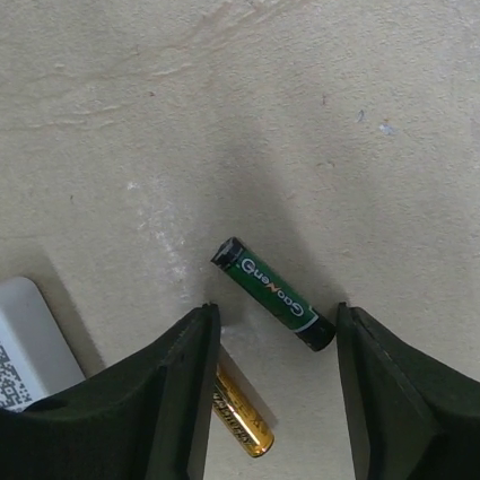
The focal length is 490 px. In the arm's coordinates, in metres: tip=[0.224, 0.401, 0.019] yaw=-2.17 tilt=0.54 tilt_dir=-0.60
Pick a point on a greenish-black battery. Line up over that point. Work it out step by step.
Greenish-black battery: pixel (246, 270)
Going straight down, the gripper lands at: (278, 302)
Offset right in the picture ≈ -0.009 m
Offset up in the picture ≈ 0.012 m
Picture right, in the arm's axes = (cos(yaw), sin(yaw)) = (cos(-2.17), sin(-2.17)) = (-0.564, -0.826)
Picture up, in the arm's axes = (-sin(yaw), cos(yaw)) = (0.826, -0.564)
Move = offset right × picture right + offset up × picture up = -0.009 × (-0.564, -0.826) + 0.012 × (0.826, -0.564) = (0.015, 0.001) m
Goal = tip + move = (0.224, 0.401) + (0.015, 0.001) = (0.239, 0.402) m
Length of the move = √(0.015² + 0.001²) = 0.015 m
Already lined up (within 0.02 m)? 0.015 < 0.02, so yes
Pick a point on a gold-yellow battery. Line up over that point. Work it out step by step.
Gold-yellow battery: pixel (237, 412)
Going straight down, the gripper lands at: (278, 302)
Offset right in the picture ≈ -0.013 m
Offset up in the picture ≈ -0.037 m
Picture right, in the arm's axes = (cos(yaw), sin(yaw)) = (cos(-2.17), sin(-2.17)) = (-0.564, -0.826)
Picture up, in the arm's axes = (-sin(yaw), cos(yaw)) = (0.826, -0.564)
Move = offset right × picture right + offset up × picture up = -0.013 × (-0.564, -0.826) + (-0.037) × (0.826, -0.564) = (-0.023, 0.032) m
Goal = tip + move = (0.224, 0.401) + (-0.023, 0.032) = (0.201, 0.433) m
Length of the move = √((-0.023)² + 0.032²) = 0.039 m
Already lined up (within 0.02 m)? 0.039 ≥ 0.02, so no
